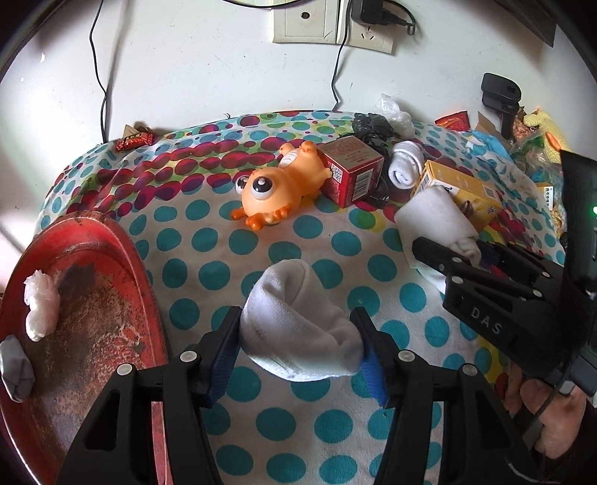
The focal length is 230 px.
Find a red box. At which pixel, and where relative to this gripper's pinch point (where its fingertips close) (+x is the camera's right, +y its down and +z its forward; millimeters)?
(351, 171), offset (41, -97, 34)

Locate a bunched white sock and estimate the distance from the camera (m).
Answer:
(299,321), 0.083 m

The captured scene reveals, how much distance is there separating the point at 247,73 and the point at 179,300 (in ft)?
0.967

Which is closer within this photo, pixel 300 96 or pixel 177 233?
pixel 177 233

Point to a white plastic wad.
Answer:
(39, 302)

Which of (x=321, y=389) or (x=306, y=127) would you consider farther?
(x=306, y=127)

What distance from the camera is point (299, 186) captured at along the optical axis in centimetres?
17.3

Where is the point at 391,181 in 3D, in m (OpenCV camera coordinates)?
(0.090, -0.070, 0.201)

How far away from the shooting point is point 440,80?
0.823 ft

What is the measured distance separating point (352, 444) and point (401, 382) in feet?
0.294

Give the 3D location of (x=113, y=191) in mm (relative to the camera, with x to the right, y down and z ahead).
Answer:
(-232, -78, 213)

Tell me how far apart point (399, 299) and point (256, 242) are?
0.394 ft

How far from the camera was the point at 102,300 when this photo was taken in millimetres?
146

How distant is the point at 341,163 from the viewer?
6.64 inches

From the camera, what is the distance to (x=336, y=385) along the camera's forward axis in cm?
12.8

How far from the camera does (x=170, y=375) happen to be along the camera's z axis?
0.060 meters

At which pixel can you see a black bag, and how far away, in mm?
(369,124), 220 mm

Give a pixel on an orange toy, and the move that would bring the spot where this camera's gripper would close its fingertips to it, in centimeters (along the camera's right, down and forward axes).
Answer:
(276, 197), offset (-1.4, -7.4, 2.7)

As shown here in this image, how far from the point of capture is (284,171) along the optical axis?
0.163 metres

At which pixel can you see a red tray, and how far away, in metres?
(112, 268), 0.162 metres

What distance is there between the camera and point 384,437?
107mm

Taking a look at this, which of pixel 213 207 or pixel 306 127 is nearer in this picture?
pixel 213 207
